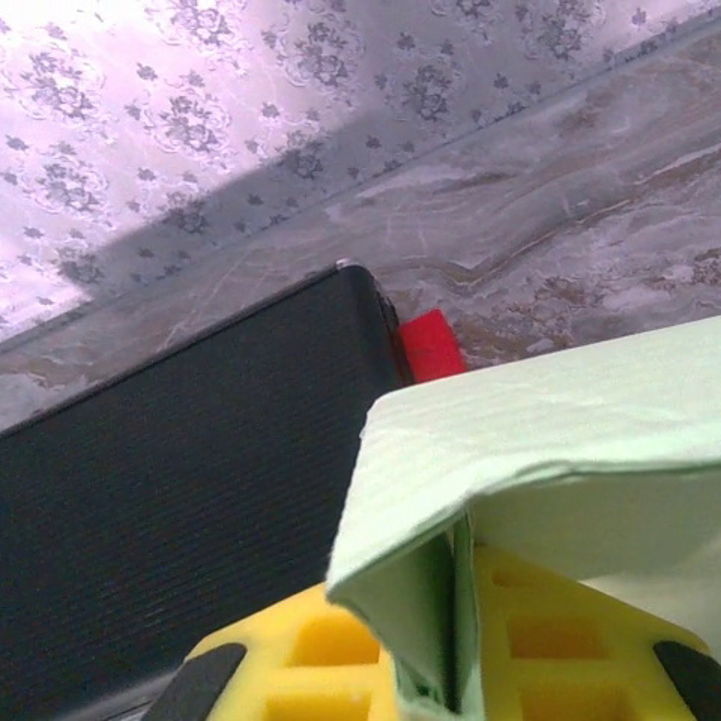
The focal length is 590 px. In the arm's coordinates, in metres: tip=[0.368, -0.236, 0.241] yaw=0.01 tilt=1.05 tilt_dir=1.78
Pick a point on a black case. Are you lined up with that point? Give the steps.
Black case: at (168, 502)
Spot straight below the gripper: (598, 683)
Gap right in the picture: about -0.212 m
Gap up in the picture: about 0.086 m
Picture right, in the arm's axes = (cos(yaw), sin(yaw)) = (cos(0.01), sin(0.01)) = (1.000, 0.010)
Picture up, in the arm's axes = (-sin(yaw), cos(yaw)) = (-0.010, 1.000)
Move = gap right * picture right + gap up * picture up = -0.212 * (1.000, 0.010) + 0.086 * (-0.010, 1.000) = (-0.213, 0.084) m
New position = tip + move = (0.368, -0.236) + (-0.213, 0.084) = (0.155, -0.152) m
Distance to move = sqrt((-0.213)^2 + 0.084^2) = 0.229 m
Lined up (within 0.02 m)? 0.229 >= 0.02, so no
